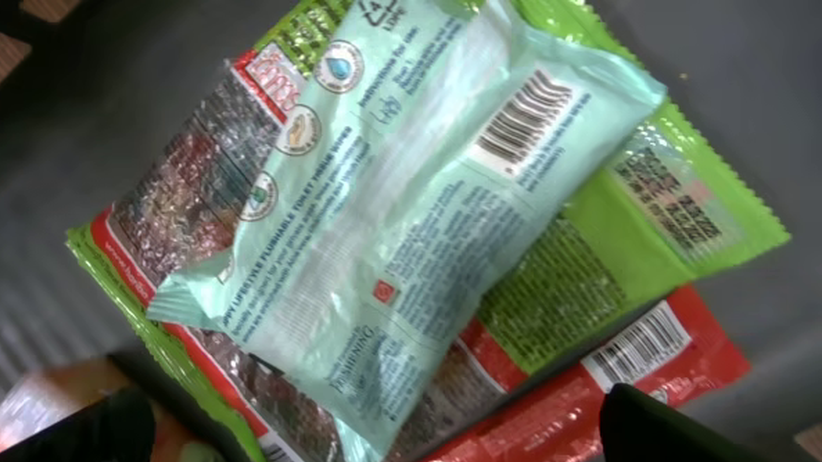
**Question:** Would the red packet at x=566, y=419 be on the right or left hand side of a person facing the camera head-on?
[A] right
[B] left
**Answer:** [B]

**Question:** After turning the image 90 degrees clockwise, is the red packet at x=566, y=419 above or below the pale mint-green plastic packet at x=406, y=237?
[A] above
[B] below
**Answer:** [B]

**Question:** In the camera image, which side of the lime-green packet at x=668, y=208, left or right, is the one nearer the gripper?
[A] right
[B] left
**Answer:** [B]

**Question:** If a tool sits on the left side of the lime-green packet at x=668, y=208 in the camera's view and pushes it sideways, will the lime-green packet at x=668, y=208 move away from the gripper?
[A] no
[B] yes
**Answer:** [B]

